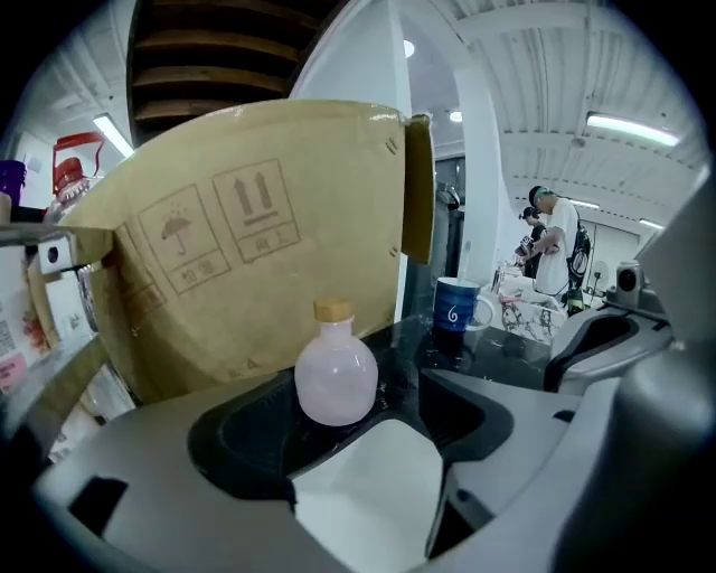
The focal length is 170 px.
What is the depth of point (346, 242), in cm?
16.7
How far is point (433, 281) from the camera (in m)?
0.920
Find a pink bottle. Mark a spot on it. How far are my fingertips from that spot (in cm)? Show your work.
Where the fingertips would meet: at (368, 365), depth ≈ 11.0 cm
Pink bottle: at (335, 381), depth ≈ 11.8 cm
Ahead = object depth - fingertip depth = 11.8 - 11.0 = 0.8 cm
Right of the fingertips ≈ -2.5 cm
Down from the fingertips ≈ 1.7 cm
Straight-line distance = sqrt(ahead^2 + right^2 + down^2) = sqrt(0.8^2 + (-2.5)^2 + 1.7^2) = 3.1 cm
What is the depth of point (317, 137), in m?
0.106
